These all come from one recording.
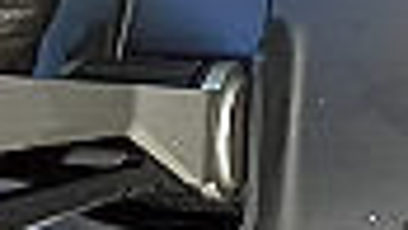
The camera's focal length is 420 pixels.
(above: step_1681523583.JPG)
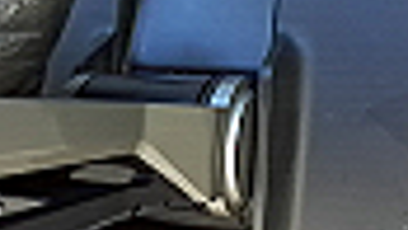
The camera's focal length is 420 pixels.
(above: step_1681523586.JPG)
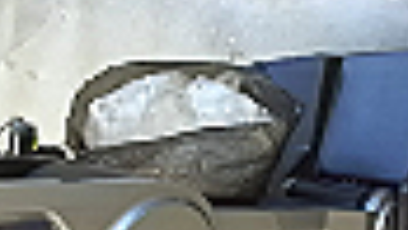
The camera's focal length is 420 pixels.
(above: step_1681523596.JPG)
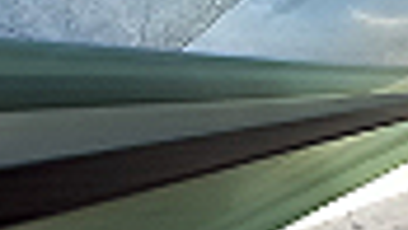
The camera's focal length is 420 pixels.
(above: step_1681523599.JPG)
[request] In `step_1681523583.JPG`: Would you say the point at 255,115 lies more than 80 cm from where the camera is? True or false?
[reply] False
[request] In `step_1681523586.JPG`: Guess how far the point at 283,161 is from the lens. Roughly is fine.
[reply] Roughly 42 cm
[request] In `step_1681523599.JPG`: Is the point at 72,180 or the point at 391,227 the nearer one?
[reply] The point at 72,180
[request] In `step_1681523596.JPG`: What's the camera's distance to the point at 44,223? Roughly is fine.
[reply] Roughly 27 cm
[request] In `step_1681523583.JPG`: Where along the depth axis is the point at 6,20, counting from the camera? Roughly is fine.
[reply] Roughly 33 cm
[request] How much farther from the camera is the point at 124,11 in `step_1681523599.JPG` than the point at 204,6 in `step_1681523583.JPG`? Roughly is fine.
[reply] 79 cm
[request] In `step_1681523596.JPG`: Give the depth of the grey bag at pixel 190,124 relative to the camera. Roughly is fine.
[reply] Roughly 54 cm
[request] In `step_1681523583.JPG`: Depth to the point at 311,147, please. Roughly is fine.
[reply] Roughly 38 cm
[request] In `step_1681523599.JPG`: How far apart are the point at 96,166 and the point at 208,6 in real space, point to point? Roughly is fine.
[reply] Roughly 100 cm
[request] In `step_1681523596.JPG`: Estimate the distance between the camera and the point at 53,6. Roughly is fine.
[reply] Roughly 234 cm
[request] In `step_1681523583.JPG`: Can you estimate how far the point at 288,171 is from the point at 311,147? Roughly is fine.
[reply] Roughly 3 cm
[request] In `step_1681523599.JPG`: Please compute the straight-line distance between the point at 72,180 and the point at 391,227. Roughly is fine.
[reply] Roughly 102 cm
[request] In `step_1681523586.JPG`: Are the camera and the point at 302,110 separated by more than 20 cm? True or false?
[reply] True
